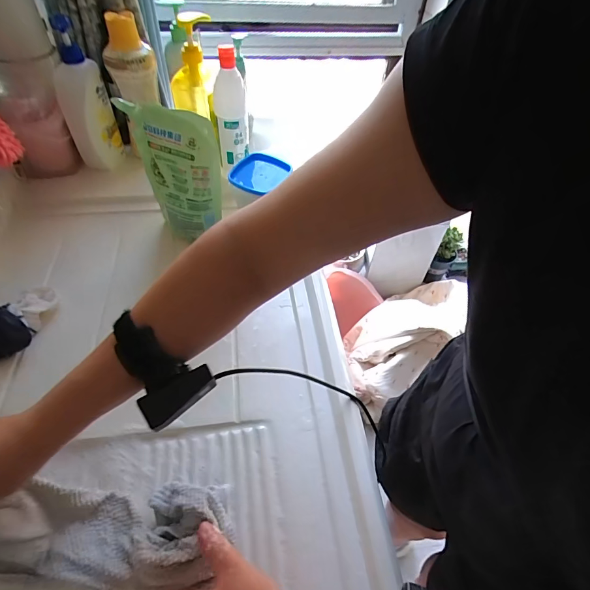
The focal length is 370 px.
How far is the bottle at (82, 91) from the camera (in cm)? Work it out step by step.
Edge pixels: (55, 14), (107, 170)
Real size ≈ 29.1 cm
Size in pixels = √((107 − 55)² + (170 − 14)²) = 164 px
Distance from the camera = focal length × real size / size in pixels = 370 × 29.1 / 164 = 65.7 cm
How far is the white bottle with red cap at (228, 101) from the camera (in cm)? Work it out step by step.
Edge pixels: (219, 44), (231, 169)
Real size ≈ 22.5 cm
Size in pixels = √((231 − 219)² + (169 − 44)²) = 126 px
Distance from the camera = focal length × real size / size in pixels = 370 × 22.5 / 126 = 66.1 cm
